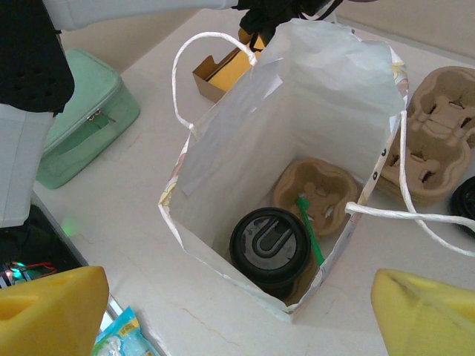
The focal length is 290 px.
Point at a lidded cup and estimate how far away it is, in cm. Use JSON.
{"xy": [271, 245], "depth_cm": 31.0}
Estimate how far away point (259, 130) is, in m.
0.317
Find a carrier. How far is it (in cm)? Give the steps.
Location: (319, 186)
Edges: (283, 171), (344, 212)
Apparent size = √((344 − 283)² + (212 − 171)²) = 73 px
Real size ≈ 10.4 cm
Distance = focal length × real size ÷ apparent size = 290 × 10.4 ÷ 73 = 41.3 cm
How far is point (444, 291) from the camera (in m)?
0.074
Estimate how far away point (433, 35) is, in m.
0.573
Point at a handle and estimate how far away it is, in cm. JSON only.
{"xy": [415, 218], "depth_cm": 14.5}
